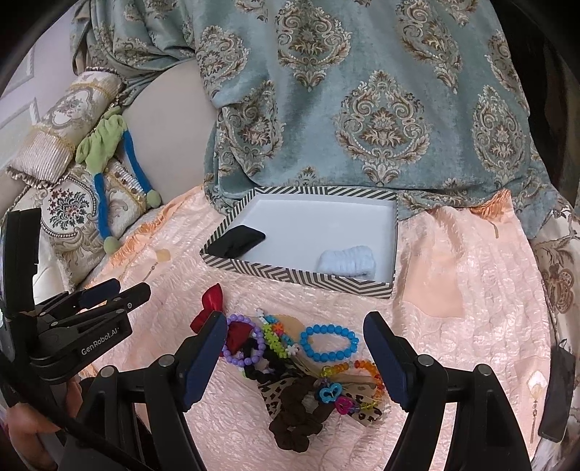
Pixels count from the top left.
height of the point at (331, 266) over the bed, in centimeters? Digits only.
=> 2.9
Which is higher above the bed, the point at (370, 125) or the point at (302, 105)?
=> point at (302, 105)
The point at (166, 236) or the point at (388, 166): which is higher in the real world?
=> point at (388, 166)
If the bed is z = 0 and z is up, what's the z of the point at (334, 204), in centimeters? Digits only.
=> 0.0
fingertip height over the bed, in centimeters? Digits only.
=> 14.1
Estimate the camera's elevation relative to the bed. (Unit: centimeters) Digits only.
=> 25.5
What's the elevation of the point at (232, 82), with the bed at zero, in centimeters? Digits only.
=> 30.7
